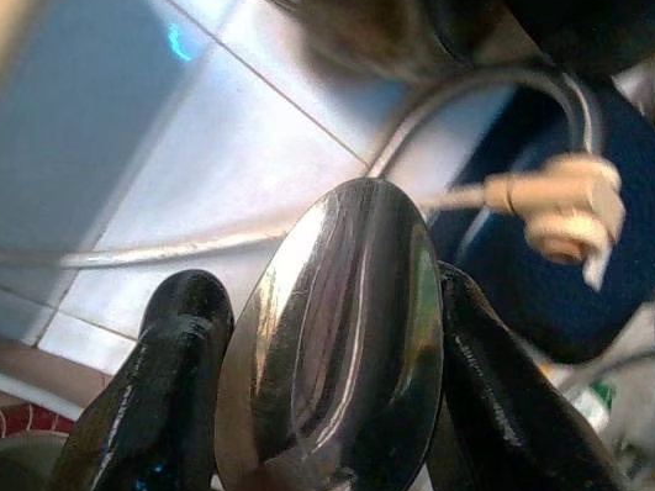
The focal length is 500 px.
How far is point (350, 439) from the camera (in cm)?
7.1
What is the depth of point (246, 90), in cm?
39.9
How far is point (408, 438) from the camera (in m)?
0.072
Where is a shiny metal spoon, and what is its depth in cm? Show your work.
Pixel: (329, 381)
Edges: (221, 372), (439, 384)
Size in pixels = √((439 - 221)² + (384 - 372)²) = 218 px
Actual size ≈ 3.4 cm
Depth = focal length × actual size / size in pixels = 500 × 3.4 / 218 = 7.8 cm
